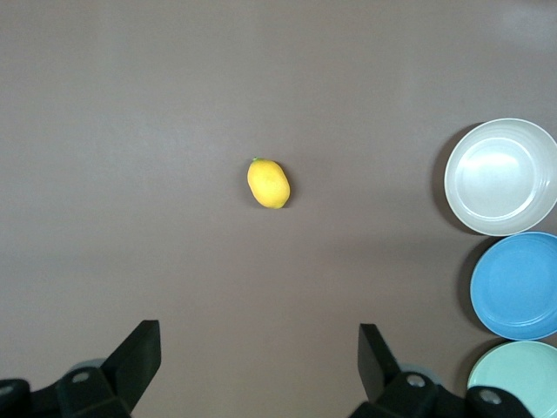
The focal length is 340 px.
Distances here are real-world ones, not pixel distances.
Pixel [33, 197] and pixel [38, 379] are 14.1 in apart.
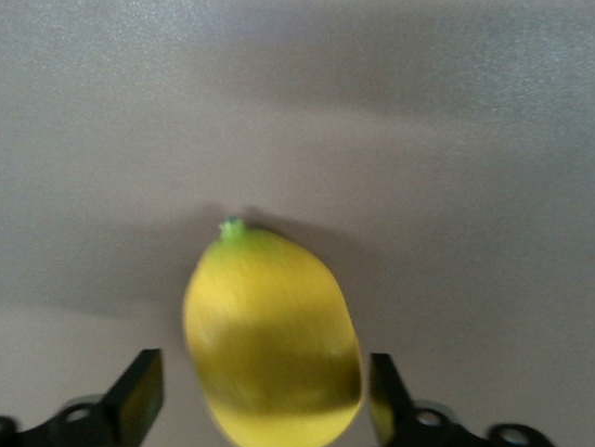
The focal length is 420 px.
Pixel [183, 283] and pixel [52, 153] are 3.0 in apart.
